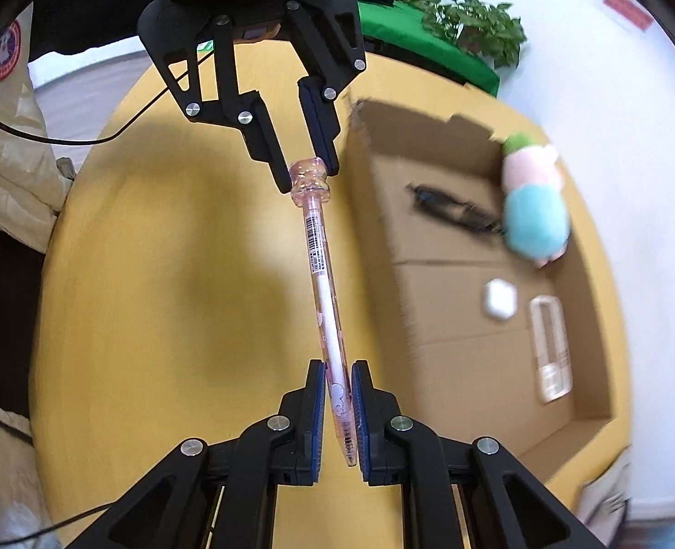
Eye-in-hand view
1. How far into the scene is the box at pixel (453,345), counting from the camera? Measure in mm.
272 millimetres
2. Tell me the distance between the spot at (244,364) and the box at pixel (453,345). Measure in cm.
20.8 centimetres
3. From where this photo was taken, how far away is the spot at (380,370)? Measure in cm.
23.7 centimetres
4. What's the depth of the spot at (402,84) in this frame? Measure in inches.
18.2 inches
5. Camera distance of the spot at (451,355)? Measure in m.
0.267 metres
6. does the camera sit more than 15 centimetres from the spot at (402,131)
Yes
